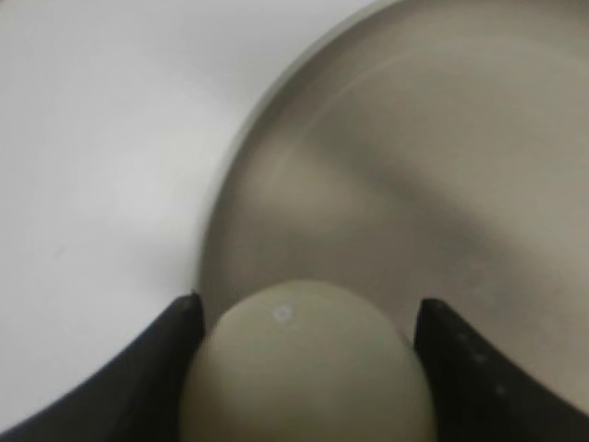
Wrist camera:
The actual distance between the spot at pixel 463,247 and the plate at 470,171 is close to 0.028 m.
distance from the spot at pixel 421,108 to the spot at pixel 52,430 is roughly 0.164 m
Along the camera's viewing axis, the plate at 470,171 is 0.198 m out.
Measured in 3D, the distance from the spot at pixel 21,427 to the spot at pixel 534,112 is 0.190 m.
The camera is separated from the spot at pixel 52,430 by 0.071 m.
Measured point to point, the spot at pixel 171,129 and the spot at pixel 544,327 are 0.161 m apart.
The camera's distance to the spot at pixel 421,108 comes out to 0.197 m.
